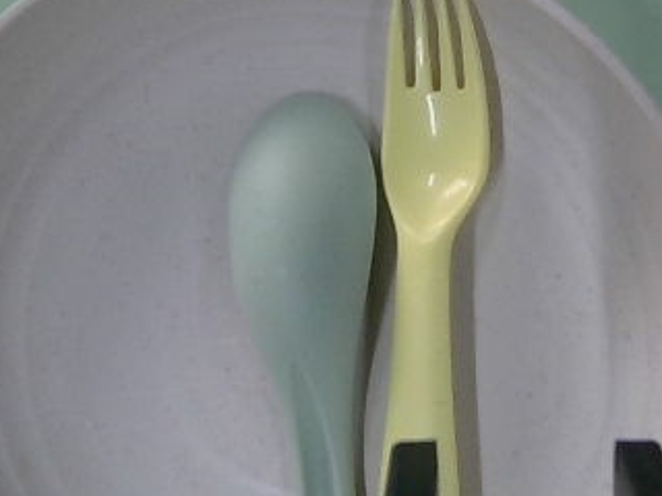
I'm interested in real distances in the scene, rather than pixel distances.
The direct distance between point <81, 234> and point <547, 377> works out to 0.116 m.
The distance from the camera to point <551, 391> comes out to 0.220 m.
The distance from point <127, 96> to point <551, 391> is 0.121 m.
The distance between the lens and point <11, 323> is 0.248 m.
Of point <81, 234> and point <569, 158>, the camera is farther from point <81, 234>.
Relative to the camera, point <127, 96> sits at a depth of 0.232 m.
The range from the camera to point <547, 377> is 0.220 m.
